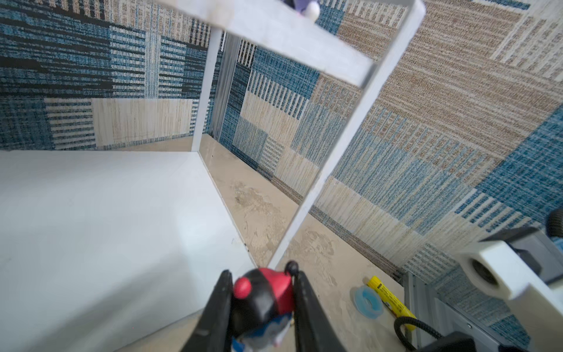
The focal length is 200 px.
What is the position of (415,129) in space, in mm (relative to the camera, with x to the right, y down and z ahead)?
(314, -82, 427)

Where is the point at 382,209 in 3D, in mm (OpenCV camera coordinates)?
(291, 96, 508)

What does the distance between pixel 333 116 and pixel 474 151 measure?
0.939ft

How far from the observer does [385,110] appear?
448mm

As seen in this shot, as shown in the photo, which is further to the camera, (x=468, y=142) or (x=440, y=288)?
(x=440, y=288)

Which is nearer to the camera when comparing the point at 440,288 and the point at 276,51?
the point at 276,51

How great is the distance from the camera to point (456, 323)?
43.2cm

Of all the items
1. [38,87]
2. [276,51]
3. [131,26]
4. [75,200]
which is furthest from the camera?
[131,26]

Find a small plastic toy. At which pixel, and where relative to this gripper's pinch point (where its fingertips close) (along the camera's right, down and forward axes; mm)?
(262, 294), offset (-3, -5, -16)

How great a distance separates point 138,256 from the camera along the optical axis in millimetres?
156

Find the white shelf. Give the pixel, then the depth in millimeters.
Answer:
[91, 213], 168 millimeters

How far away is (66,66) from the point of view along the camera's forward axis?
37.0 cm

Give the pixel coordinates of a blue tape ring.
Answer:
[366,301]

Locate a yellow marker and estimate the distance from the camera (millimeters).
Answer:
(390,297), 398 millimeters

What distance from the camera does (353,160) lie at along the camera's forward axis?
51.6 cm

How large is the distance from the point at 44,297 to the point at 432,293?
679 millimetres

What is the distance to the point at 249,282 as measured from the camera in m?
0.082

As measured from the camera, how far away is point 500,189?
1.246ft

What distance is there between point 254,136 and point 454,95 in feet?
1.666

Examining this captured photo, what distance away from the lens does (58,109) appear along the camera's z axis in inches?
15.34

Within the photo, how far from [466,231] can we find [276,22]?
0.584m
